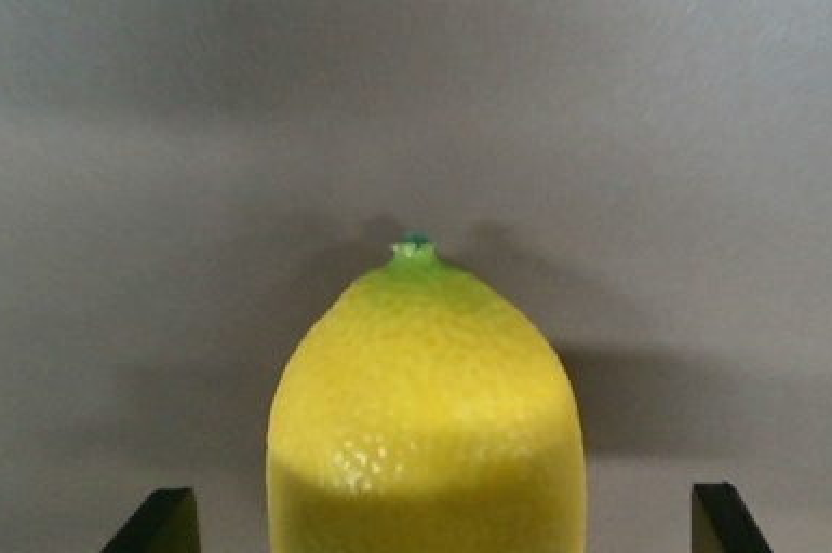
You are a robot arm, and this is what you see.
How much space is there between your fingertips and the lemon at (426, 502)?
0.03 m
